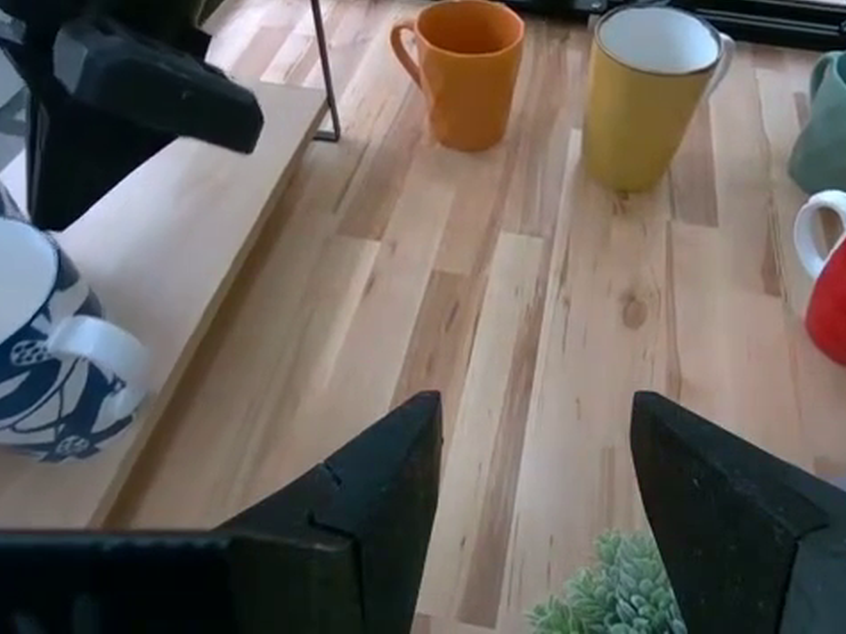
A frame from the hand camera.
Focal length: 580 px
Input: How far is the blue-patterned mug @ (31,367) from where the fingertips are?
Output: 22.6 cm
